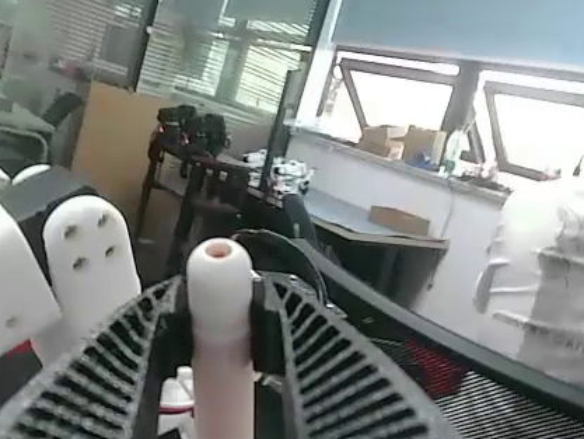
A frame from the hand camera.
Input: Is the surface at (186,222) further away from the camera than the marker @ (221,375)?
Output: Yes.
Input: Is the surface at (437,279) further away from the camera than the surface at (186,38)?
Output: No.
Input: Is the surface at (535,3) further away from the camera than the surface at (116,140)?
Output: No.
Input: Please tell me the depth of the surface at (307,76) as seen from the camera. No need to be exact.
Output: 2.8 metres.
